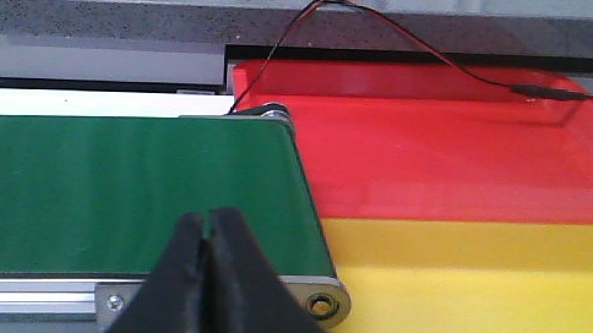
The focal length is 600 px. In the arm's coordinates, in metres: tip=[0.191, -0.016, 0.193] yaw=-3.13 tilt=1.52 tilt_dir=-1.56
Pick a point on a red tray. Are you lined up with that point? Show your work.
Red tray: at (402, 141)
Going straight down, the gripper lands: below the image
Gap right in the image ≈ 0.161 m
Gap up in the image ≈ 0.369 m
Image right, in the arm's axes = (cos(yaw), sin(yaw)) = (cos(-3.13), sin(-3.13)) = (-1.000, -0.012)
Image up, in the arm's axes = (-sin(yaw), cos(yaw)) = (0.012, -1.000)
Move = gap right × image right + gap up × image up = 0.161 × (-1.000, -0.012) + 0.369 × (0.012, -1.000) = (-0.157, -0.371) m
Goal = tip + move = (0.191, -0.016) + (-0.157, -0.371) = (0.034, -0.387) m
Distance to move = √((-0.157)² + (-0.371)²) = 0.403 m
Lined up (within 0.02 m)? 0.403 ≥ 0.02, so no
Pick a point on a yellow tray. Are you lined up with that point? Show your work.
Yellow tray: at (473, 310)
Going straight down, the gripper lands: below the image
Gap right in the image ≈ 0.146 m
Gap up in the image ≈ 0.178 m
Image right, in the arm's axes = (cos(yaw), sin(yaw)) = (cos(-3.13), sin(-3.13)) = (-1.000, -0.012)
Image up, in the arm's axes = (-sin(yaw), cos(yaw)) = (0.012, -1.000)
Move = gap right × image right + gap up × image up = 0.146 × (-1.000, -0.012) + 0.178 × (0.012, -1.000) = (-0.144, -0.180) m
Goal = tip + move = (0.191, -0.016) + (-0.144, -0.180) = (0.047, -0.196) m
Distance to move = √((-0.144)² + (-0.180)²) = 0.231 m
Lined up (within 0.02 m)? 0.231 ≥ 0.02, so no
